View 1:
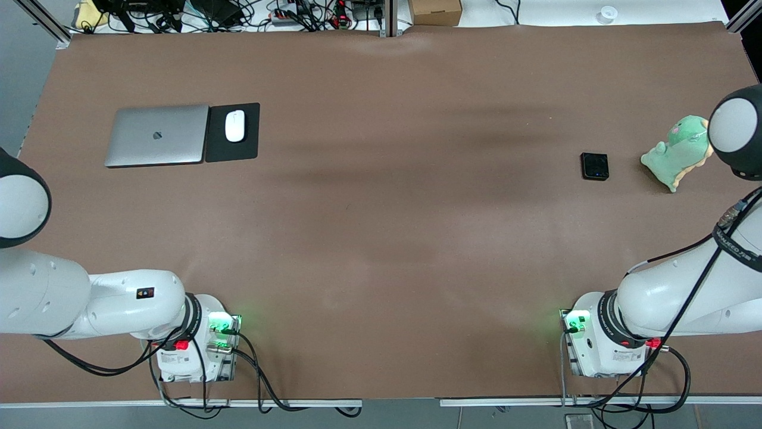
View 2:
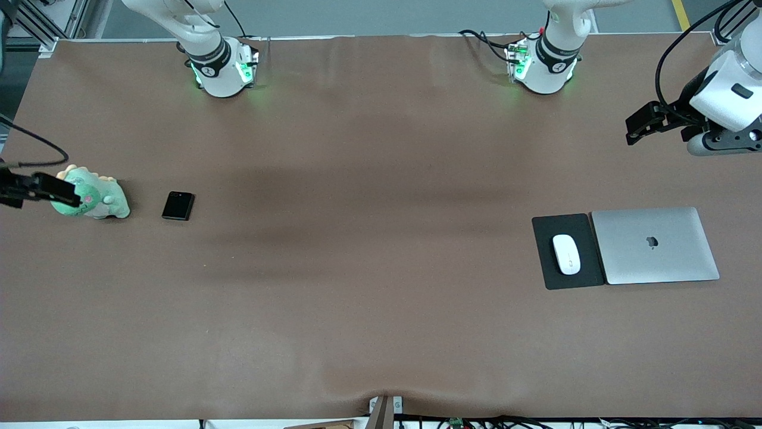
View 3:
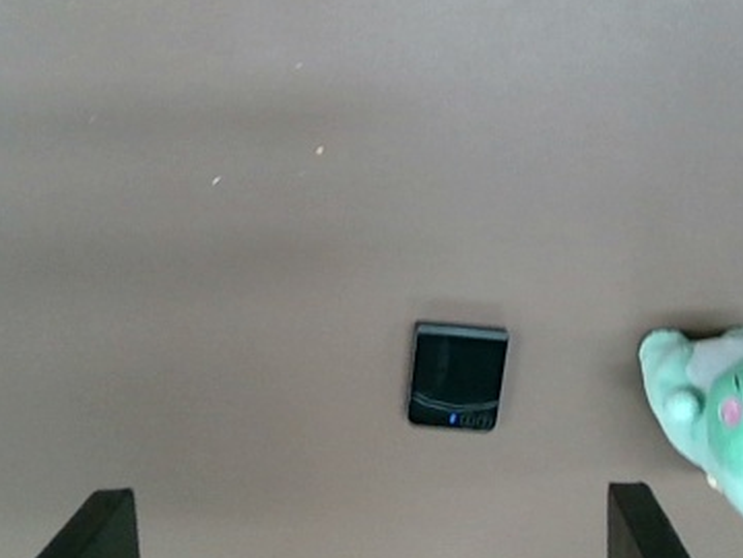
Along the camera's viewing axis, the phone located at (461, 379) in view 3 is 62 centimeters out.
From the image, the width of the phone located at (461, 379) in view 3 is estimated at 7 centimeters.
